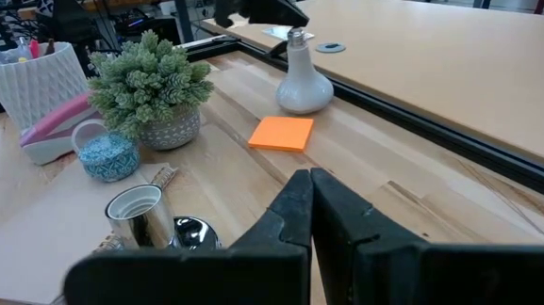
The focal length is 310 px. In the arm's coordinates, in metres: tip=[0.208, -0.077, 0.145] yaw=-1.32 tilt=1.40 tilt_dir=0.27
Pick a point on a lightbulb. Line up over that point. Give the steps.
Lightbulb: pixel (304, 85)
Going straight down, the gripper lands: below the image
Gap right in the image ≈ 0.009 m
Gap up in the image ≈ 0.341 m
Image right, in the arm's axes = (cos(yaw), sin(yaw)) = (cos(-1.32), sin(-1.32)) = (0.248, -0.969)
Image up, in the arm's axes = (-sin(yaw), cos(yaw)) = (0.969, 0.248)
Move = gap right · image right + gap up · image up = 0.009 · (0.248, -0.969) + 0.341 · (0.969, 0.248) = (0.333, 0.076) m
Target = tip + move = (0.208, -0.077) + (0.333, 0.076) = (0.541, -0.001) m
Length of the move = √(0.333² + 0.076²) = 0.342 m
Lined up to begin with (within 0.02 m)? 0.342 ≥ 0.02, so no
